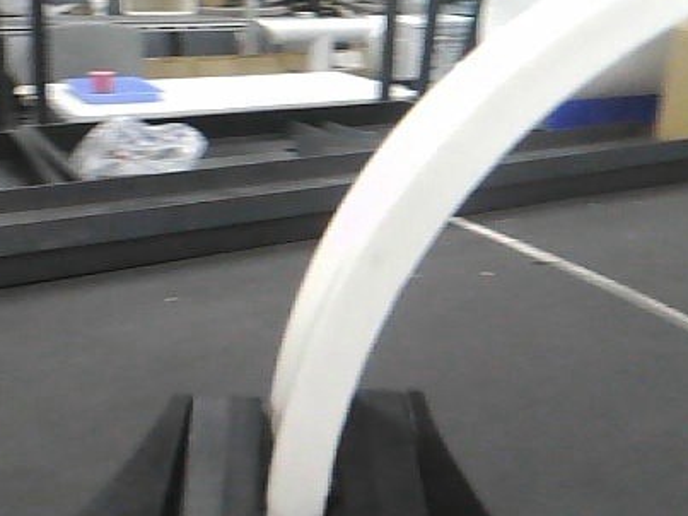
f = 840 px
farther-by pixel (629, 501) vs pixel (427, 508): 58 centimetres
pixel (456, 491) z distance from camera: 10 centimetres
sensor-to-PVC pipe at (424, 175) distance: 10 centimetres
larger camera distance pixel (683, 265) or pixel (675, 345): pixel (683, 265)
pixel (441, 269) distance from lens: 105 centimetres
